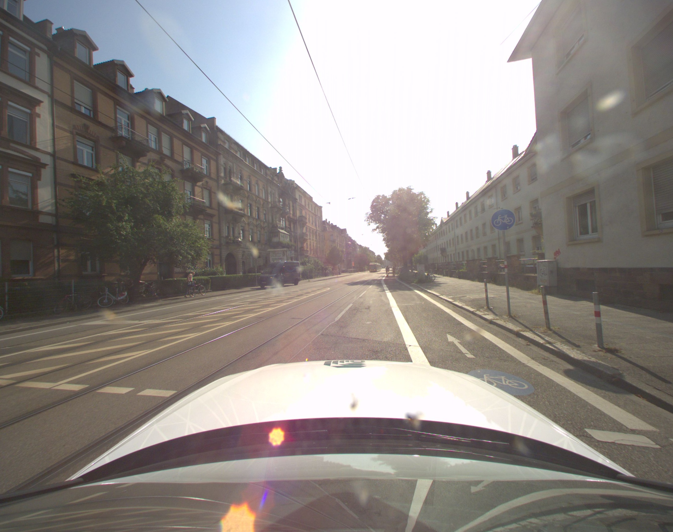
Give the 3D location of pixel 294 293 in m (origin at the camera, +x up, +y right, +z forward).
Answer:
(-1.93, -3.10, 16.75)

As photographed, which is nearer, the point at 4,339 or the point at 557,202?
the point at 4,339

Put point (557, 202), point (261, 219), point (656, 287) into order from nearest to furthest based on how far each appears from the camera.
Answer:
1. point (656, 287)
2. point (557, 202)
3. point (261, 219)

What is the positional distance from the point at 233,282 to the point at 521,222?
27.5 m

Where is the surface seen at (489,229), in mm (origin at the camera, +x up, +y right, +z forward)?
(4265, 18544, 31402)

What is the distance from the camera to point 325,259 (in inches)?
3059

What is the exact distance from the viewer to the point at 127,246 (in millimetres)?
14009

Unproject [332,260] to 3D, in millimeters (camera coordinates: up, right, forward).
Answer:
(1104, -2565, 76209)

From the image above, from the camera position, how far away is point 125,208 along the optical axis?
14432 millimetres

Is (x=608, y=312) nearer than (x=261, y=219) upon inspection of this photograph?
Yes

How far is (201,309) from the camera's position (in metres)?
10.9

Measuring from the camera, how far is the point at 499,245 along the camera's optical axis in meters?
28.8

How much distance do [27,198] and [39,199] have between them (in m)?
0.45

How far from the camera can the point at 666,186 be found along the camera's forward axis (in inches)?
229

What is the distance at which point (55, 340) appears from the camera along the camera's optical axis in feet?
20.8

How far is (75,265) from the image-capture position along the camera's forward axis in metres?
16.2

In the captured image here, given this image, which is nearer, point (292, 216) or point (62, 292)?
point (62, 292)

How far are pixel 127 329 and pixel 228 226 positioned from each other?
87.3 feet

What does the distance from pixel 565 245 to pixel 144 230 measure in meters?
20.8

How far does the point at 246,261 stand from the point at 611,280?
3513 centimetres

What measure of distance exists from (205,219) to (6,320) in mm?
19538

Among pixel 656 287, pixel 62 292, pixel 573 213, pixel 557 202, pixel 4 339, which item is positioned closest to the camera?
pixel 656 287

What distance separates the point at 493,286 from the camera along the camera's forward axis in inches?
545
